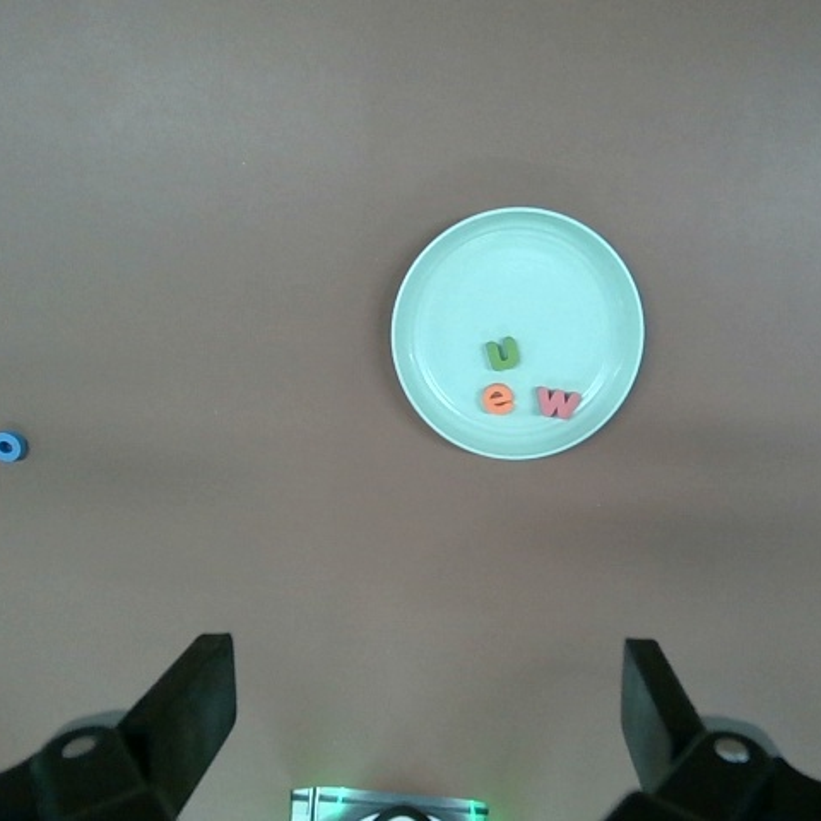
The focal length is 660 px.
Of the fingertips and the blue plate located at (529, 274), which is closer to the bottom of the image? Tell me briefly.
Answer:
The fingertips are closer to the bottom edge than the blue plate located at (529, 274).
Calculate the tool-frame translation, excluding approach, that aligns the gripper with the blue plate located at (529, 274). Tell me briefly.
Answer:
Move 5.5 centimeters to the right and 12.6 centimeters up.
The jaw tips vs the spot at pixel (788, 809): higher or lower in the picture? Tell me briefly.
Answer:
In the picture, the jaw tips appear higher than the spot at pixel (788, 809).
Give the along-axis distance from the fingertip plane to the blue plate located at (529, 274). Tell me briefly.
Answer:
Roughly 37.4 centimeters.
